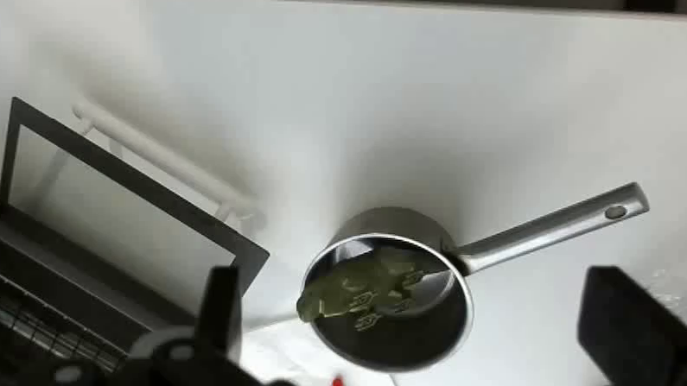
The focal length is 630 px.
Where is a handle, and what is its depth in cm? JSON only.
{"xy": [620, 204], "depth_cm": 43.5}
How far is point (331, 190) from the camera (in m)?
0.62
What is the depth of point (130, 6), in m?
0.58
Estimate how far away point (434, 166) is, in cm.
58.1
